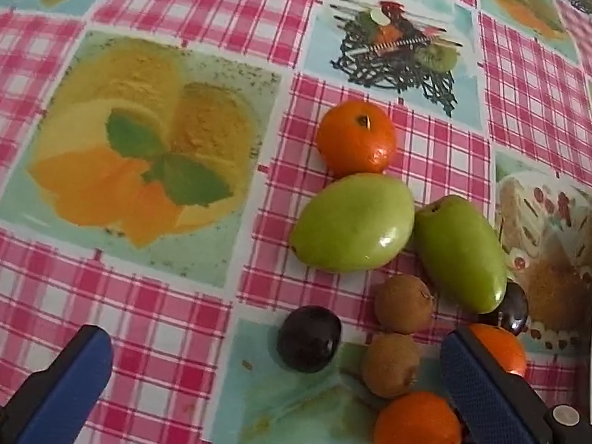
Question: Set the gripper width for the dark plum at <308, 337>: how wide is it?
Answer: 0.9 in

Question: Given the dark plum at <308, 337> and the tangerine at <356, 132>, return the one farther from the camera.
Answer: the tangerine

